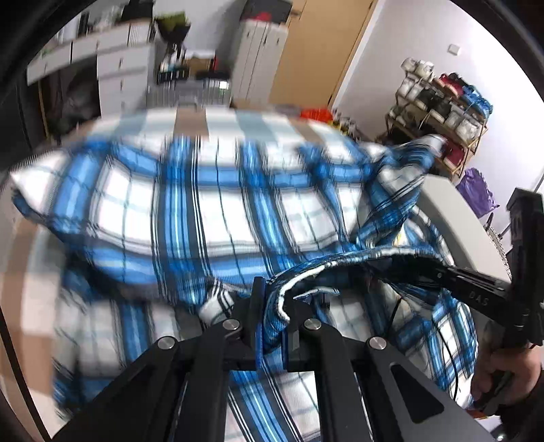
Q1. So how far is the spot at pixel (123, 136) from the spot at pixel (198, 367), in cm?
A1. approximately 38.7cm

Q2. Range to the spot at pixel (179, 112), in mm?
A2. approximately 358mm

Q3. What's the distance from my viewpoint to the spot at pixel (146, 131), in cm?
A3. approximately 29.5cm

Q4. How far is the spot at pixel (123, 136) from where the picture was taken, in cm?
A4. approximately 27.5cm

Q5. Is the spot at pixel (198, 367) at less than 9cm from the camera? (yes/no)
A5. yes

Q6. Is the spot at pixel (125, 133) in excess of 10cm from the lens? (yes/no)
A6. yes

